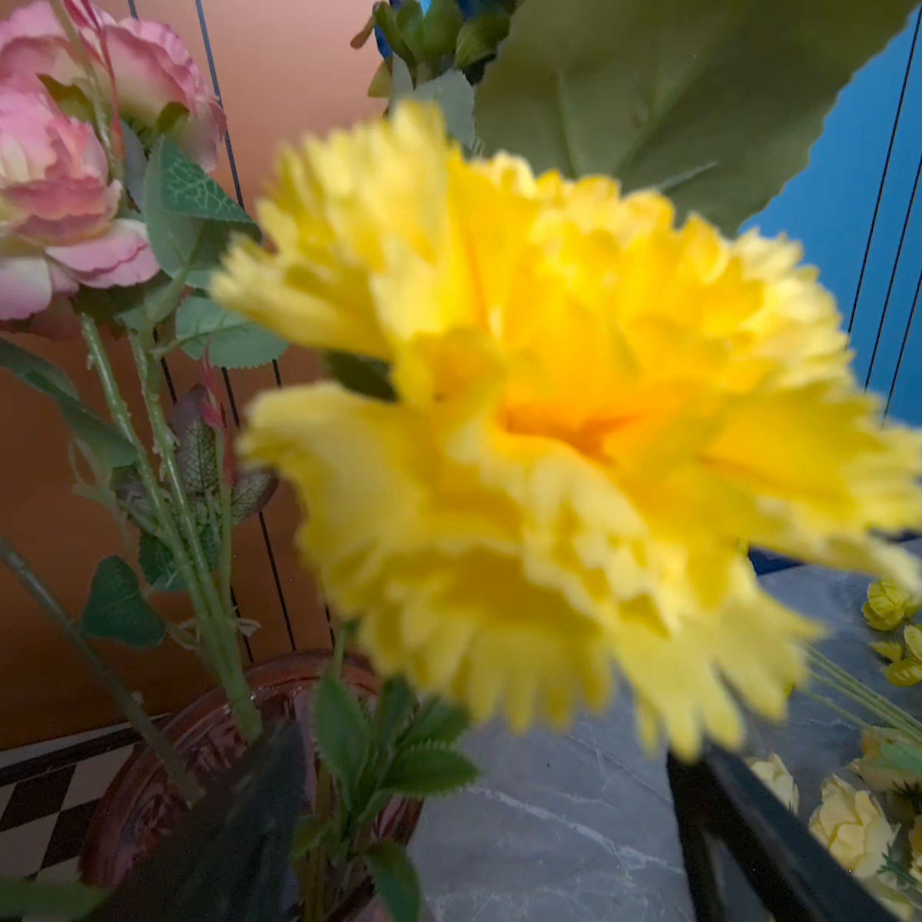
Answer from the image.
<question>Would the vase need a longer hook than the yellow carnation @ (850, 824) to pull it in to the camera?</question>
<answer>no</answer>
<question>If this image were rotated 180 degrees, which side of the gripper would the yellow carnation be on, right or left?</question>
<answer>left</answer>
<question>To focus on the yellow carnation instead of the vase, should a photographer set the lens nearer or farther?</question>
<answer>farther</answer>
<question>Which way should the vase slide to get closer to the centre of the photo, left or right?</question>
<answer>right</answer>
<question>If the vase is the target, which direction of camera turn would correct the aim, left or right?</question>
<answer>left</answer>
